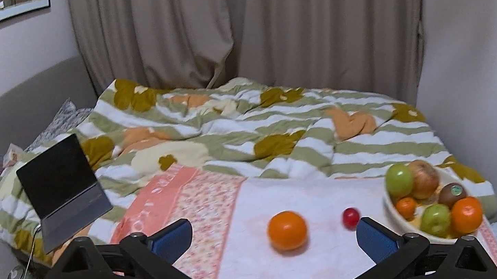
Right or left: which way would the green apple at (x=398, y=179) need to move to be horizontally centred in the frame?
left
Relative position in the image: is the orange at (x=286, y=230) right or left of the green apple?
left
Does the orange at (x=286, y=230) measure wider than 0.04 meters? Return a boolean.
true
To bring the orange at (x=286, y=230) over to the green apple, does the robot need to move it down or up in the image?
up
